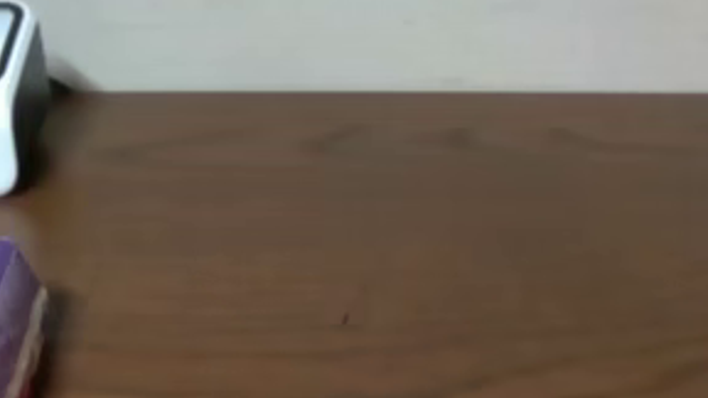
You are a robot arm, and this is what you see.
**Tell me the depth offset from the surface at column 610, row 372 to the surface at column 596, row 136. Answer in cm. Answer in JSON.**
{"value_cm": 19.6}

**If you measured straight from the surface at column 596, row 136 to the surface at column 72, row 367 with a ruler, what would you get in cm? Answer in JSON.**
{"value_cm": 37.0}

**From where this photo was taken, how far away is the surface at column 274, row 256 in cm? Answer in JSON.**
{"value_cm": 42.0}

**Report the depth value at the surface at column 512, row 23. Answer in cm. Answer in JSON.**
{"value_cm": 57.5}

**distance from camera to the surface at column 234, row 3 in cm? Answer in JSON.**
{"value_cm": 56.2}

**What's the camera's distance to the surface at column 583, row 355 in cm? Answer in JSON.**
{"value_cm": 36.2}

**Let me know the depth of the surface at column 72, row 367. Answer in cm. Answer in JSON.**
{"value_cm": 34.4}

